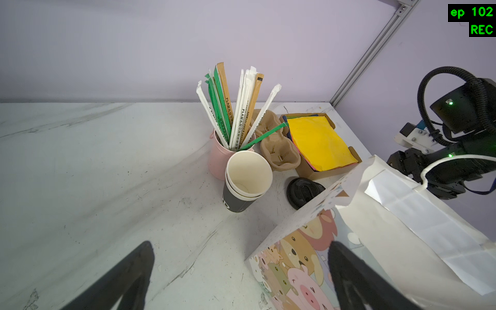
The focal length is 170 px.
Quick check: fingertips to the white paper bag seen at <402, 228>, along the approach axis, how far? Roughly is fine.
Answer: approx. 10 cm
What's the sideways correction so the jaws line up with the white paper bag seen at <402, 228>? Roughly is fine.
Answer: 20 cm right
